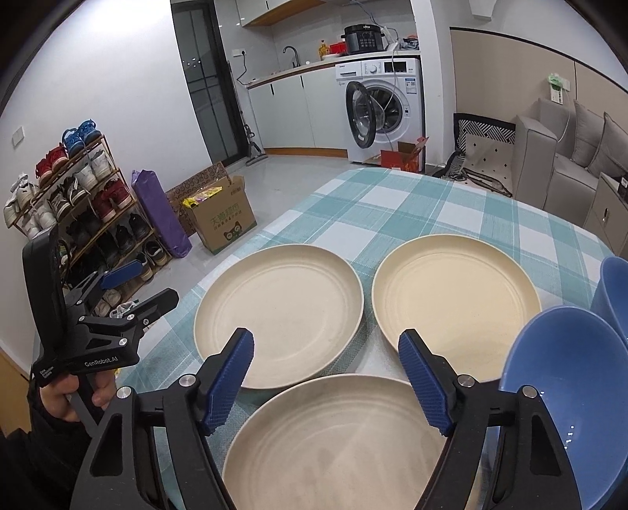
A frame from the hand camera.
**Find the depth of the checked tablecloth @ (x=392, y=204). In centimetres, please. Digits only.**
40.9

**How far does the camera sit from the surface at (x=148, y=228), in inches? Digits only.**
42.7

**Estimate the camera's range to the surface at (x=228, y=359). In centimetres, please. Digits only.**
8.5

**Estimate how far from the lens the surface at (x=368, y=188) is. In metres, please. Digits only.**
0.468

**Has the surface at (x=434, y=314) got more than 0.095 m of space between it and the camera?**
Yes

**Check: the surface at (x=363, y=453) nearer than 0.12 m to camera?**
No

